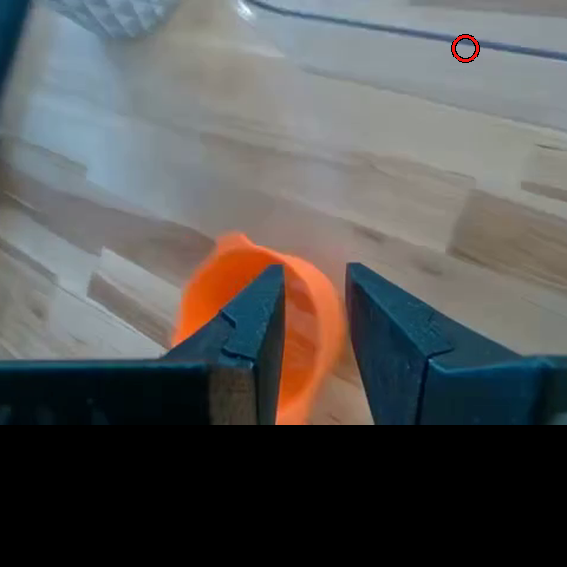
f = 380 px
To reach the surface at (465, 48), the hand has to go right.
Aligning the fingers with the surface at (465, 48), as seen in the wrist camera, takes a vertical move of 6.8 cm up.
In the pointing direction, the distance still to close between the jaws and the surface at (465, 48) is 13.9 cm.
